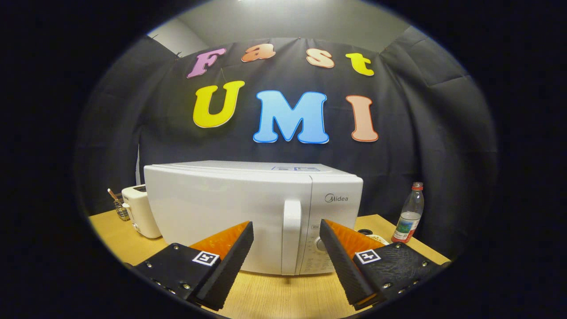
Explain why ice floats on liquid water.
Ice floats because it is less dense than liquid water.

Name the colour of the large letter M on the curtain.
Light blue

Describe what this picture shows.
A fisheye view shows a two-fingered gripper in front of a white microwave on a wooden table, with colourful letters spelling "Fast UMI" on a dark curtain behind it.

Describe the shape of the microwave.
It is a wide rectangular box.

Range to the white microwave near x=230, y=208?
About 174 mm.

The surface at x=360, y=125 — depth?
Estimated at 626 mm.

